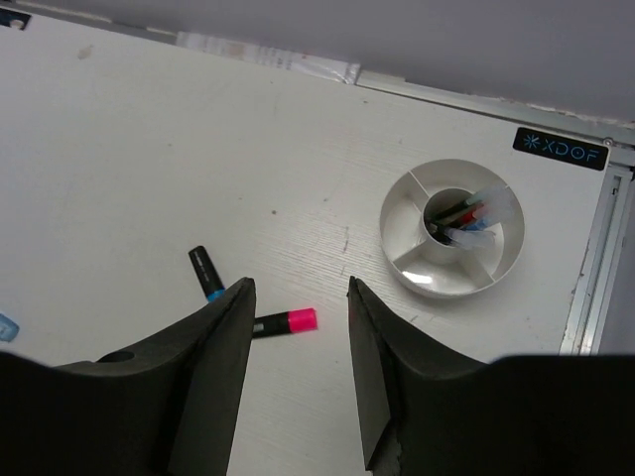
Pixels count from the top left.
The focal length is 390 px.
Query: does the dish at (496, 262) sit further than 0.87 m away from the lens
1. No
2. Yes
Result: 1.
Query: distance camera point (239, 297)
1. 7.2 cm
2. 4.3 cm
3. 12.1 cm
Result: 3.
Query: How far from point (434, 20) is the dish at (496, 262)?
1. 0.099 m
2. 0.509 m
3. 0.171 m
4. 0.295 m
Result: 4.
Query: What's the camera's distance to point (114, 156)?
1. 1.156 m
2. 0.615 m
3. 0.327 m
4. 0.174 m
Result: 2.
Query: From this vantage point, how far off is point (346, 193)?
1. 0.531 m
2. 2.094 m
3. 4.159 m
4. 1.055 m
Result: 1.
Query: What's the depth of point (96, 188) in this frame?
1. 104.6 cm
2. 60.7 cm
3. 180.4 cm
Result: 2.
